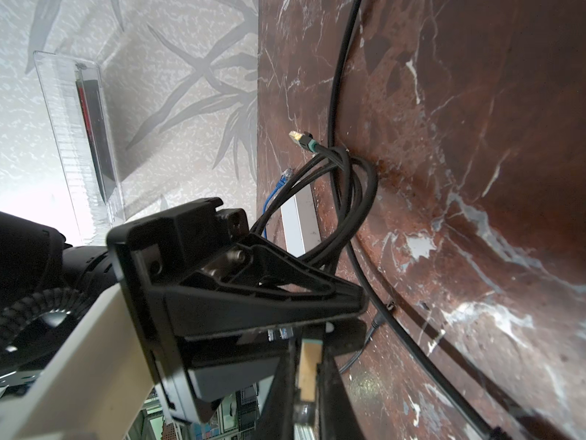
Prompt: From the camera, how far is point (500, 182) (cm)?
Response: 10.1 centimetres

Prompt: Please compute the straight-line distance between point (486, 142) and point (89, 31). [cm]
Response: 71.2 centimetres

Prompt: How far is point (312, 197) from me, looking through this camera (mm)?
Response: 298 millimetres

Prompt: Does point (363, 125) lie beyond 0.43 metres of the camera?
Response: no

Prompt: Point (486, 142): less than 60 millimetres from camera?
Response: no

